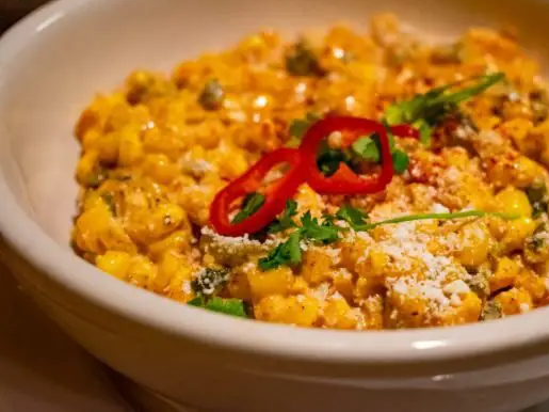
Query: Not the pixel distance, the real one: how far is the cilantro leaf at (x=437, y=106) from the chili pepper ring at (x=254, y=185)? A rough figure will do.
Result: 0.06 m
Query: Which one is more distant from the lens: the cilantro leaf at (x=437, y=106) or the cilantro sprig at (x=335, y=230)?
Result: The cilantro leaf
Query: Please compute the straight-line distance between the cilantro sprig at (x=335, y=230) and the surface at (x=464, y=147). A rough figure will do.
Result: 0.06 m
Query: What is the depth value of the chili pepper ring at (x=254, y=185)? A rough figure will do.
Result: 0.31 m
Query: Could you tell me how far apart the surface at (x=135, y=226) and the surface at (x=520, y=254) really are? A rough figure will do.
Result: 0.09 m
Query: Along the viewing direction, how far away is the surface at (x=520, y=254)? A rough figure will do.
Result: 0.30 m
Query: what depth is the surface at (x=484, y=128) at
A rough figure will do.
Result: 0.33 m
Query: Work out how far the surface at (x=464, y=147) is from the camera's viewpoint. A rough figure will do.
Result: 0.33 m
